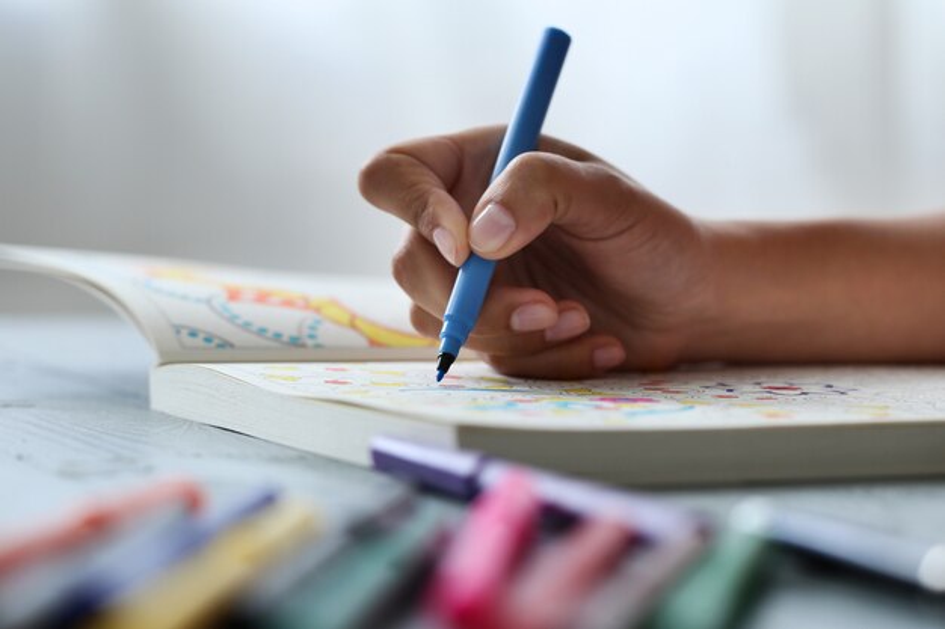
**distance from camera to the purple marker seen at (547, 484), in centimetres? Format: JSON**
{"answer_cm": 45.4}

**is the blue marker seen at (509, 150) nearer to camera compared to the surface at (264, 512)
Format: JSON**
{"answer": false}

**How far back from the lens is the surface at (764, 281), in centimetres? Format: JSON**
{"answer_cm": 75.1}

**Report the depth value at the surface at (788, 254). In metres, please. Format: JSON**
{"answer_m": 0.761}

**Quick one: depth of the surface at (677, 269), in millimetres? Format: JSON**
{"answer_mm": 712}

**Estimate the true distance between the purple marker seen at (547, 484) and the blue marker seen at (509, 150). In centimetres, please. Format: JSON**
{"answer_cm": 25.1}

